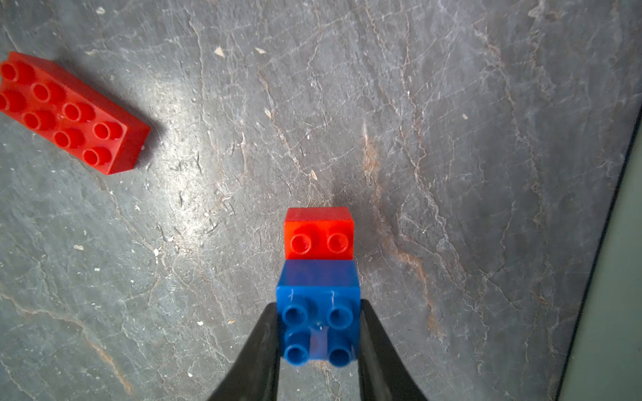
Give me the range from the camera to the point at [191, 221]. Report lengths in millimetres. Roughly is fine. 159
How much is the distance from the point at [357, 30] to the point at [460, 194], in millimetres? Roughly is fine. 121
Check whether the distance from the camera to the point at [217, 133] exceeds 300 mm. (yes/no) No.
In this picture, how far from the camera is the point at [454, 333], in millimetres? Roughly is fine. 189
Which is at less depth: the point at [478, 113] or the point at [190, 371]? point at [478, 113]
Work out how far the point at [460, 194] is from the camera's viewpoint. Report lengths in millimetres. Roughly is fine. 158
